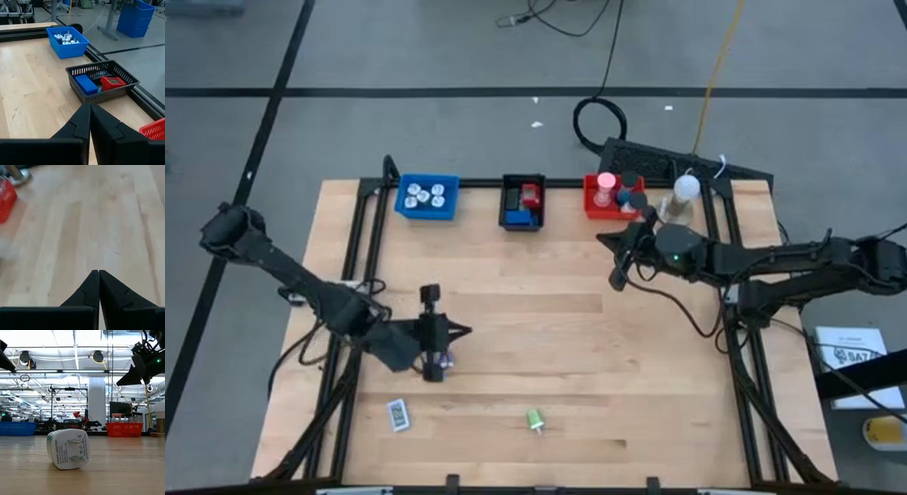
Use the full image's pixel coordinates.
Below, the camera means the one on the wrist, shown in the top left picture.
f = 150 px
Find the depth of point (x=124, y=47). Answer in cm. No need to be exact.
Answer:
Roughly 273cm from the viewpoint.
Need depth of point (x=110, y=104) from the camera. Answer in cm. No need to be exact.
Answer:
Somewhere near 38cm.
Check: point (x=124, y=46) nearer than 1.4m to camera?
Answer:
no
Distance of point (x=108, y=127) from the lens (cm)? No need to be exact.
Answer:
7cm, roughly.
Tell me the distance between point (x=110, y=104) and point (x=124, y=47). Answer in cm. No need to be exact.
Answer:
It comes to 255cm.
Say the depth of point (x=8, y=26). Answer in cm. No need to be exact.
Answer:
63cm from the camera.
